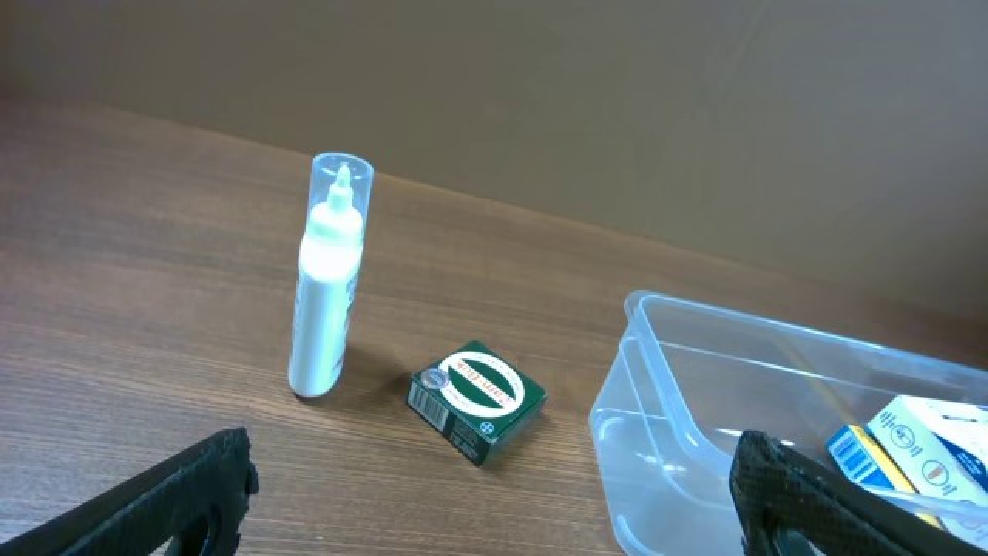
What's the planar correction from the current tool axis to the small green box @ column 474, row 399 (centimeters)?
It's 1.2 cm to the left and 12.2 cm down in the gripper's frame.
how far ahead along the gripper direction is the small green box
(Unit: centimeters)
16.5 cm along the approach axis.
